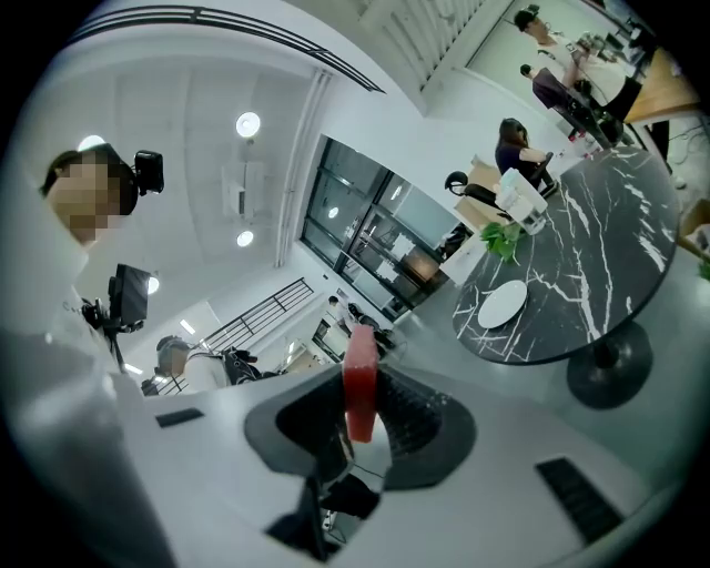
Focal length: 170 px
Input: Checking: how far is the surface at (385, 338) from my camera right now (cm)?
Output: Depth: 368.3cm.
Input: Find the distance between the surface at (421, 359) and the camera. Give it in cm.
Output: Close to 211.0cm.
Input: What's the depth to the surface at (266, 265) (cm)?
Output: 610.5cm from the camera.
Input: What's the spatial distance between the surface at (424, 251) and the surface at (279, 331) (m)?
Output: 4.599m
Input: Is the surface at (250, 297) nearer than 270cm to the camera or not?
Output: No.
